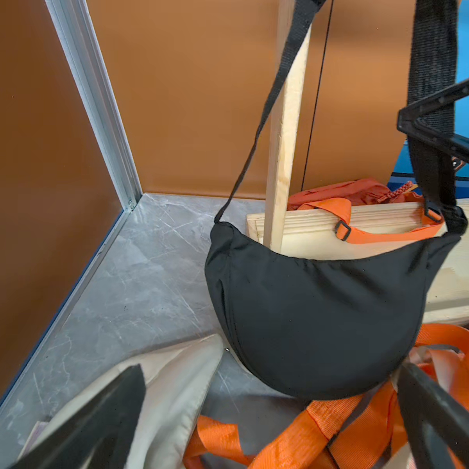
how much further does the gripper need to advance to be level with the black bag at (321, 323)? 15.8 cm.
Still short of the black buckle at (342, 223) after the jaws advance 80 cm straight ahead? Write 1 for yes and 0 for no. 0
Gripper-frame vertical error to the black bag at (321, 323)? 13.5 cm down.
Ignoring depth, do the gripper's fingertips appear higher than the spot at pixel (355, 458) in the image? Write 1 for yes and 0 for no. 1.
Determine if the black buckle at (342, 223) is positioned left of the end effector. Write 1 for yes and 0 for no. 0
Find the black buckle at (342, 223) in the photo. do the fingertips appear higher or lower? Lower.
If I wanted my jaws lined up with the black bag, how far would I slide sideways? 5.5 cm right.
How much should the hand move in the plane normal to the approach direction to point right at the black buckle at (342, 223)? 13.1 cm right, then 12.7 cm down.
